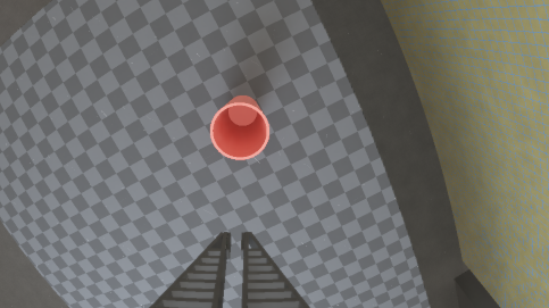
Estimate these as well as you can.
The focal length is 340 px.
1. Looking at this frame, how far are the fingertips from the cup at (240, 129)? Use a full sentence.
The cup at (240, 129) lies roughly 31.7cm from the fingertips.
